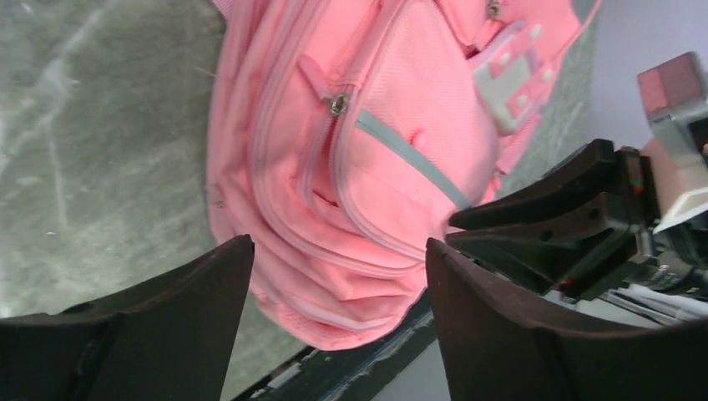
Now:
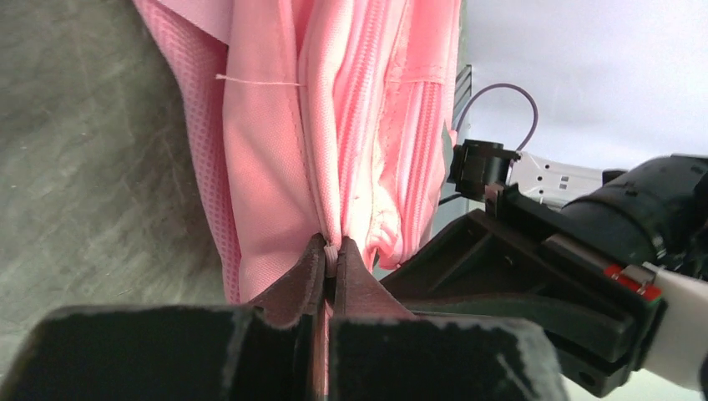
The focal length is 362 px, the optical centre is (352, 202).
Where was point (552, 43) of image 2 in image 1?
hidden
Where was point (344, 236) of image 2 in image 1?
moved
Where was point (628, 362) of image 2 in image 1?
moved
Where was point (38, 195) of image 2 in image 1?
[127, 174]
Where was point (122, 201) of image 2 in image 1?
[190, 196]
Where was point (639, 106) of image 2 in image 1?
out of view
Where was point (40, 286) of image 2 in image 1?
[108, 249]
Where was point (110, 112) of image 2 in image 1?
[198, 120]
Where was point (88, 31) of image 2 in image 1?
[196, 55]
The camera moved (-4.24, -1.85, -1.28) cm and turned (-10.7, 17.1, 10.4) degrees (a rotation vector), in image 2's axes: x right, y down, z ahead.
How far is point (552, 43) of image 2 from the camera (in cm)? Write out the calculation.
Match in image 1: hidden, so can't triangulate
Depth ≈ 64.4 cm
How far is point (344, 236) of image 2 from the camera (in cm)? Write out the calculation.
Match in image 1: it moved, so can't triangulate
Depth ≈ 13.8 cm
